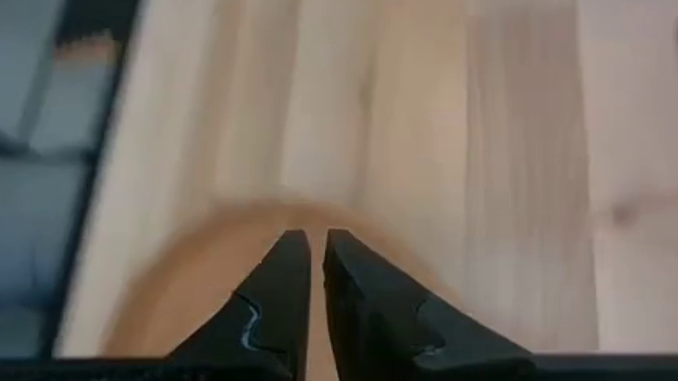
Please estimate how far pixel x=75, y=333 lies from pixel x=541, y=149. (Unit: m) Roughly 0.259 m.
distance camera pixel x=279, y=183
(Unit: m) Roughly 0.248 m.
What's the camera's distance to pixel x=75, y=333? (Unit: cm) Roughly 27.8 cm.
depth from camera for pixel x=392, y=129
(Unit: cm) Roughly 22.9 cm.
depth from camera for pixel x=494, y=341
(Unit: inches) Roughly 2.6 in.
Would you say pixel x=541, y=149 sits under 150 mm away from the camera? No.
